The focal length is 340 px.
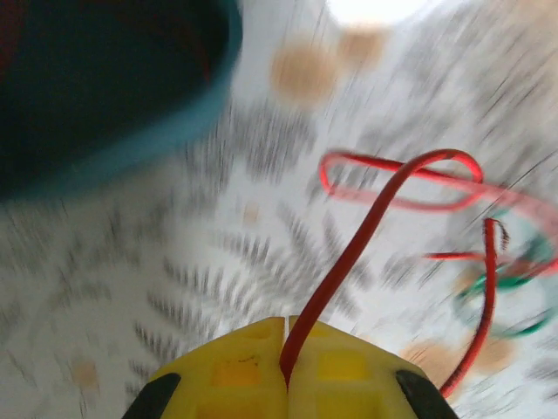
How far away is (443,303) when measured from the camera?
20.0 cm

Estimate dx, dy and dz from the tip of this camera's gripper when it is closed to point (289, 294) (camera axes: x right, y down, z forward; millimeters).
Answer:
(3, 14, 102)

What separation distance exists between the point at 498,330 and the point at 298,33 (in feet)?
0.71

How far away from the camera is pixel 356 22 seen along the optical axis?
20.8 cm

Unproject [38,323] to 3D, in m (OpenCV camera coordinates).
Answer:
(-0.134, 0.062, 0.185)

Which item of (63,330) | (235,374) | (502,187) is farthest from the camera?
(502,187)

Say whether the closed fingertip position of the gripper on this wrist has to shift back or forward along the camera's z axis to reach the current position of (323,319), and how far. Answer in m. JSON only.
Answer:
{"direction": "forward", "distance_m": 0.101}

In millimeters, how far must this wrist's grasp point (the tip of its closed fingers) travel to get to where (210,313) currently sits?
109

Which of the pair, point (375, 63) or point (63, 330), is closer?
point (63, 330)

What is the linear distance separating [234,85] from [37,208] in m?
0.13

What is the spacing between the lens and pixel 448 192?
0.21 metres

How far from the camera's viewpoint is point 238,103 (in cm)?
20.4

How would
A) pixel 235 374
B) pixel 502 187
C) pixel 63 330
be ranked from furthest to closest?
pixel 502 187
pixel 63 330
pixel 235 374

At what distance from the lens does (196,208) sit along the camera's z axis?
0.20 m

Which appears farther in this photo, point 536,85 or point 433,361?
point 536,85

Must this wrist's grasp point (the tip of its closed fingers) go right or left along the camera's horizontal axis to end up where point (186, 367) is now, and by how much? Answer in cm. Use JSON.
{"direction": "left", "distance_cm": 2.1}

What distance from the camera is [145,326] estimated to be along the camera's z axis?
188 millimetres

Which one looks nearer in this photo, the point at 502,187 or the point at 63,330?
the point at 63,330

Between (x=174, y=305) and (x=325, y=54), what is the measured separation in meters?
0.17

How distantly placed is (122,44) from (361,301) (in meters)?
0.21

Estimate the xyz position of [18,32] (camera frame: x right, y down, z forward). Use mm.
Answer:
(-153, -103, 195)

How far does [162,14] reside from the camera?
7.94 inches

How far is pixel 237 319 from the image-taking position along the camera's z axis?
0.630 feet

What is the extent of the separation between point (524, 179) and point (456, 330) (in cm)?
10.4

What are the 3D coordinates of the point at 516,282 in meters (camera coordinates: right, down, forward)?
(0.143, 0.044, 0.205)

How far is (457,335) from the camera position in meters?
0.20

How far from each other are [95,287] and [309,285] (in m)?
0.12
